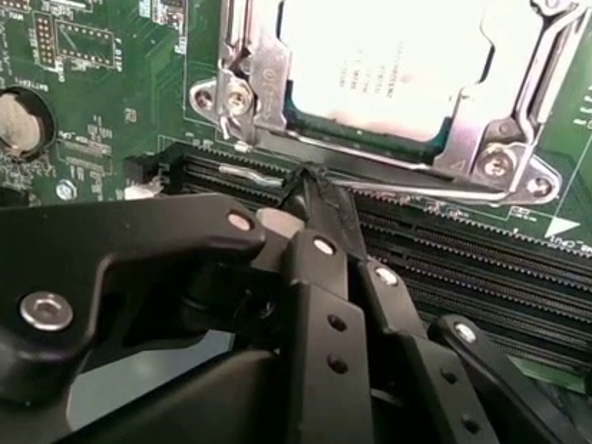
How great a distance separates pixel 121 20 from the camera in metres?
0.163

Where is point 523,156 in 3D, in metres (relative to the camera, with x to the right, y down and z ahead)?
(0.056, -0.016, 0.141)

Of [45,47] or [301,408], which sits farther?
[45,47]

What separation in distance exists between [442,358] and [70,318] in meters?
0.064

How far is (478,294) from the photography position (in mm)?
166

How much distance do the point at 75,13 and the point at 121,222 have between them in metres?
0.101

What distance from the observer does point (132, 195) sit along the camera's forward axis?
0.559 feet

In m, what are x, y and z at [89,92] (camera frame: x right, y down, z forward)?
(-0.065, -0.041, 0.178)

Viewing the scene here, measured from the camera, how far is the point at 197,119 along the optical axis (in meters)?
0.171

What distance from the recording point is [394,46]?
5.32 inches

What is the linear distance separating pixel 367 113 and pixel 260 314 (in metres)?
0.061

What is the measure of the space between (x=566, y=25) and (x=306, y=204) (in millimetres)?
69

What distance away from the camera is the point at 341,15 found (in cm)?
13.5

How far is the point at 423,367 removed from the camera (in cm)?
9.7

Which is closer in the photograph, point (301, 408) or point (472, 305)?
point (301, 408)

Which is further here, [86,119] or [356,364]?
[86,119]

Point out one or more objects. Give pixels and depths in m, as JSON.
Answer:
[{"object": "cpu", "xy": [396, 40], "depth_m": 0.134}, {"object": "coin cell battery", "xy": [17, 122], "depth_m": 0.186}]

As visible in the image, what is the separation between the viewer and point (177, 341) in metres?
0.113
